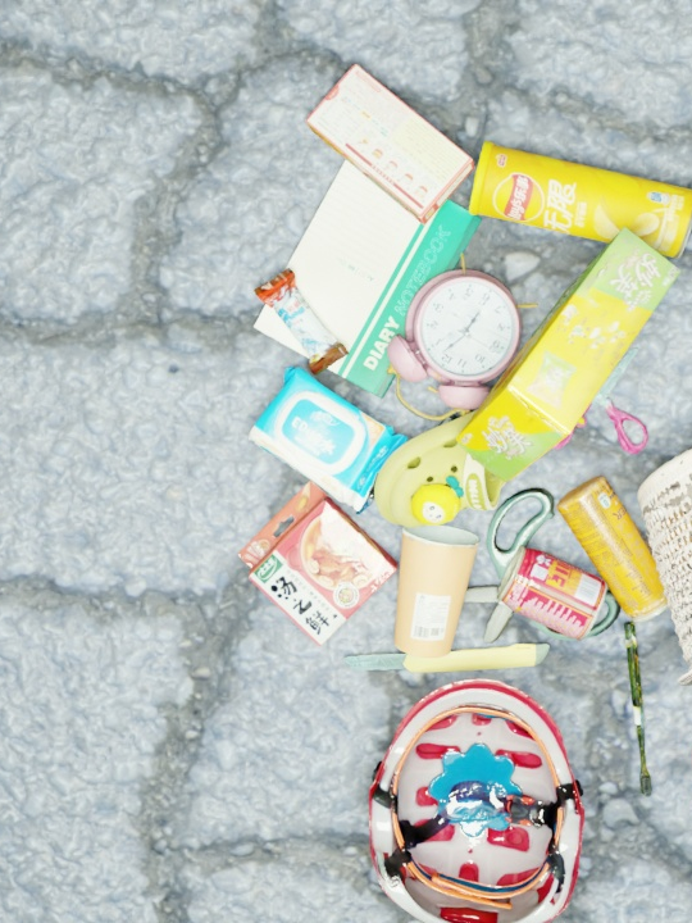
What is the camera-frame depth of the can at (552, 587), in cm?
116.8
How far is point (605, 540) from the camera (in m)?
1.157
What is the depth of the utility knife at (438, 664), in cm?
121.6
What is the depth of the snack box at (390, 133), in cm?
114.6
